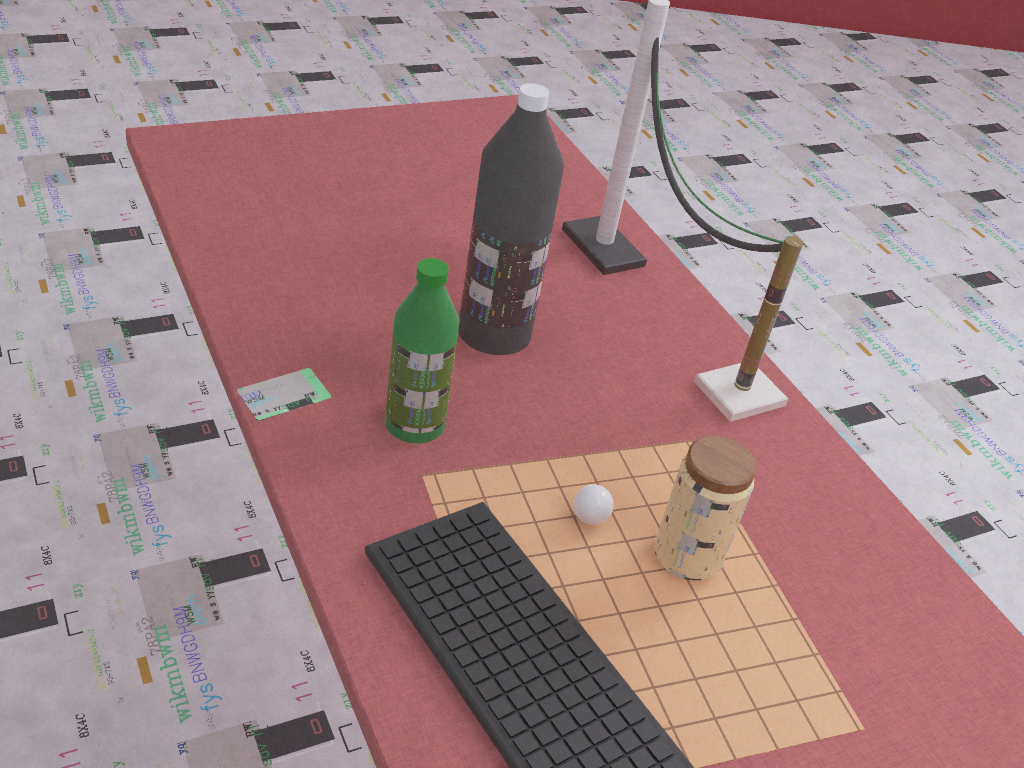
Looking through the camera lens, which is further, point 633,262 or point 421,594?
point 633,262

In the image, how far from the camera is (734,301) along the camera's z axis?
2.632 metres

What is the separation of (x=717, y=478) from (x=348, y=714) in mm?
885

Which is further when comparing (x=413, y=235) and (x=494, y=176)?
(x=413, y=235)

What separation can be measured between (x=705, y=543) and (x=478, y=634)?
229mm

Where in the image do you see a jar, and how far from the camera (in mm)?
(705,507), 1030 mm

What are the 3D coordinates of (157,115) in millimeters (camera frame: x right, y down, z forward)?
(-900, -682, 2903)

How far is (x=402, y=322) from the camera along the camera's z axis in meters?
1.106

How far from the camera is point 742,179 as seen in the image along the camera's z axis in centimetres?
307.7

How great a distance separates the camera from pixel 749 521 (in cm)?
117.3

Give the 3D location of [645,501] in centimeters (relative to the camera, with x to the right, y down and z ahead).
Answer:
(13.7, 12.0, 117.2)

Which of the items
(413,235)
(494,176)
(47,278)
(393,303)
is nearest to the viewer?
(494,176)

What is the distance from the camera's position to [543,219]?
1214mm

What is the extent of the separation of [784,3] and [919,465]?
2.216 meters

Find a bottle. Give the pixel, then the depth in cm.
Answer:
(422, 357), 111.6 cm

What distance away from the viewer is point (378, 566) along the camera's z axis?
41.18 inches

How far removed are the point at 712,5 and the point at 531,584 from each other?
3.317 m

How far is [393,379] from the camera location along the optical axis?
1153mm

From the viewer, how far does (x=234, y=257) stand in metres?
1.393
